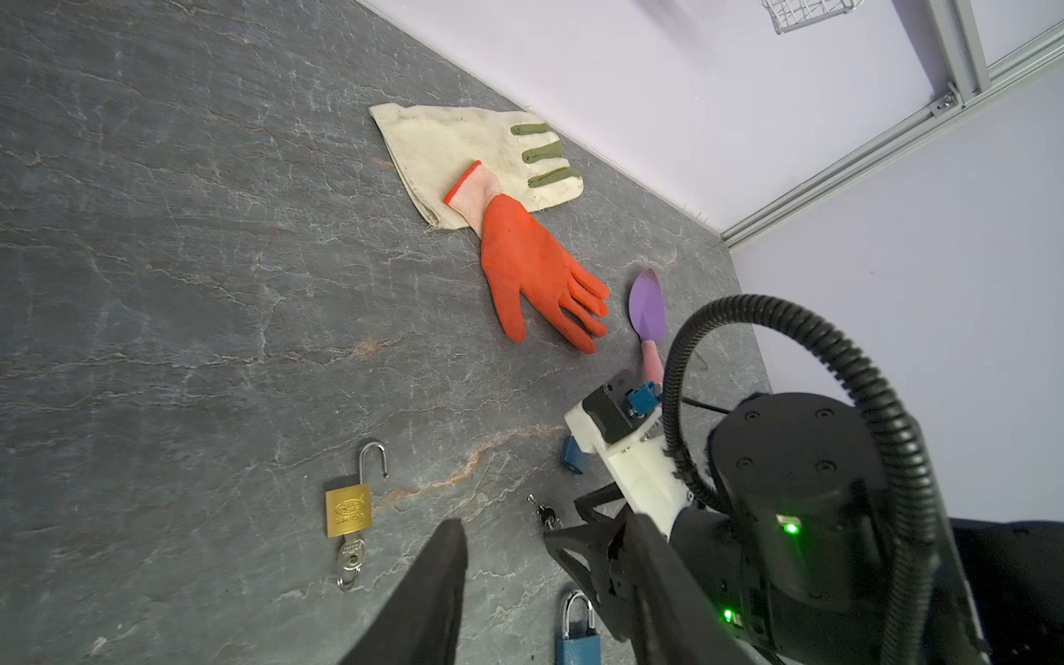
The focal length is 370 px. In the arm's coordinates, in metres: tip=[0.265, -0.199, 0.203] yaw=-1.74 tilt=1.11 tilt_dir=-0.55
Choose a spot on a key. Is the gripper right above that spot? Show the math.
Key: pixel (352, 553)
Spot straight below the gripper: (345, 552)
Error right in the picture ≈ 0.004 m
Error up in the picture ≈ 0.000 m
Picture right, in the arm's axes = (cos(yaw), sin(yaw)) = (cos(-1.74), sin(-1.74)) = (-0.168, -0.986)
Picture up, in the arm's axes = (-sin(yaw), cos(yaw)) = (0.986, -0.168)
Move = error right × picture right + error up × picture up = 0.004 × (-0.168, -0.986) + 0.000 × (0.986, -0.168) = (-0.001, -0.004) m
Target = tip + move = (0.265, -0.199) + (-0.001, -0.004) = (0.264, -0.203) m
Distance to move = √((-0.001)² + (-0.004)²) = 0.004 m
Lined up (within 0.02 m)? 0.004 < 0.02, so yes
